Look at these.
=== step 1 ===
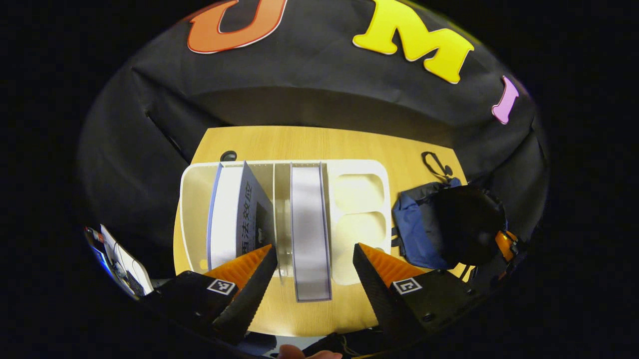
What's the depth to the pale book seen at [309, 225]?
~0.148 m.

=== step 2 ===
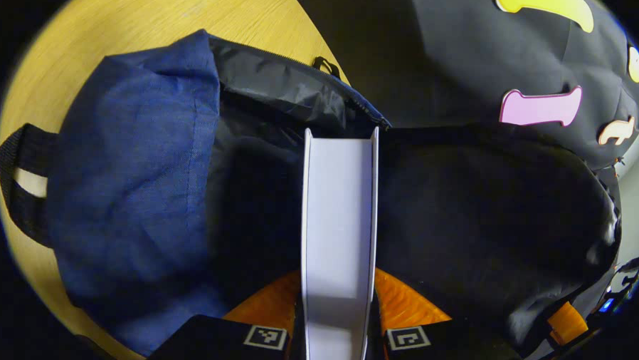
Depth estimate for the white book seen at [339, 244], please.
~0.107 m.

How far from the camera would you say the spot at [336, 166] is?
~0.115 m.

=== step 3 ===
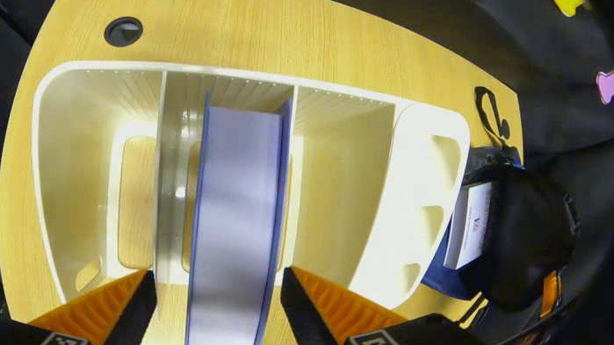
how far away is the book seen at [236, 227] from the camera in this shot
~0.111 m.

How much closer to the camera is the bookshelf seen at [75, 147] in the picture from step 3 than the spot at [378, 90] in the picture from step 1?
0.178 m.

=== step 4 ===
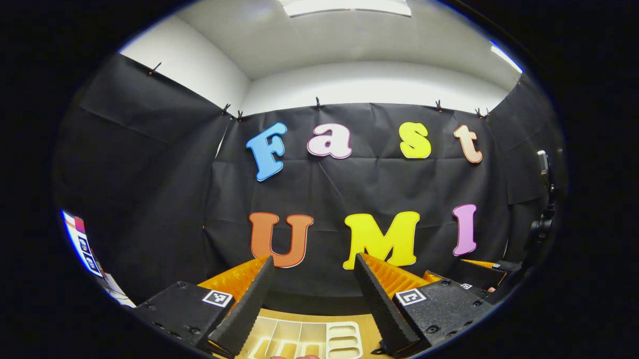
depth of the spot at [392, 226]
~0.579 m.

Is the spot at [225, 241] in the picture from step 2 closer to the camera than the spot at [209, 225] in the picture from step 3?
No.

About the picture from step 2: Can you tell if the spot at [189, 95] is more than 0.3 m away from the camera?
No.

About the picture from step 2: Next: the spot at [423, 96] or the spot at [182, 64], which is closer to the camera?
The spot at [182, 64].

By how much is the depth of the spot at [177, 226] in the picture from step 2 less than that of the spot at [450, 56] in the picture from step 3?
0.410 m.

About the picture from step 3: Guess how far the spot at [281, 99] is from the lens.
~0.187 m.

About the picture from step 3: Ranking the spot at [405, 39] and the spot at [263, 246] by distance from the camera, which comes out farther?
The spot at [405, 39].

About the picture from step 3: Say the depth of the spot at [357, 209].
~0.237 m.

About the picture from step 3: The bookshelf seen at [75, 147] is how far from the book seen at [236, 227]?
~0.165 m.

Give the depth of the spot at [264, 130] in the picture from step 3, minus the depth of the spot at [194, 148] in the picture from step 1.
-0.448 m.

